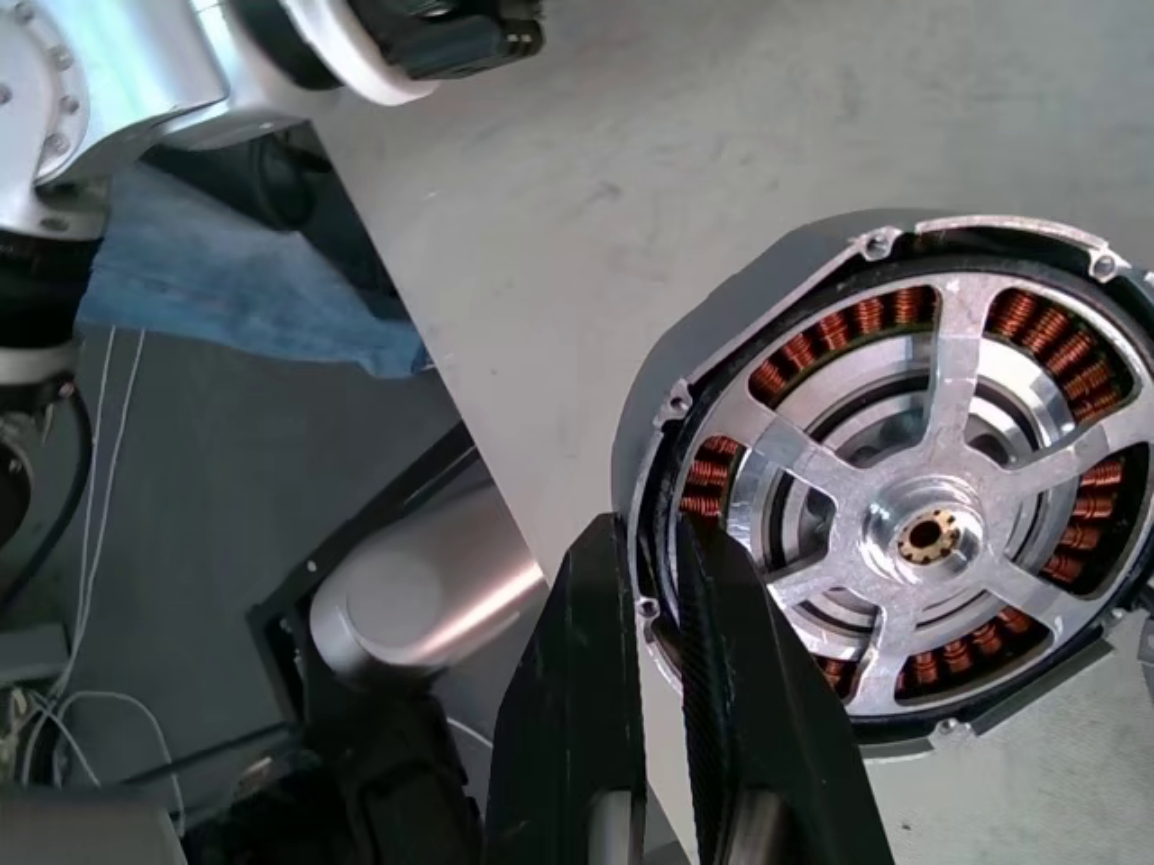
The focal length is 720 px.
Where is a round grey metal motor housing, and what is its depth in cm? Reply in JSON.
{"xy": [907, 406], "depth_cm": 9.3}
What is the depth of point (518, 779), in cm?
6.1
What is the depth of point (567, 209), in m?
0.241
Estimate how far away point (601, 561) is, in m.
0.083
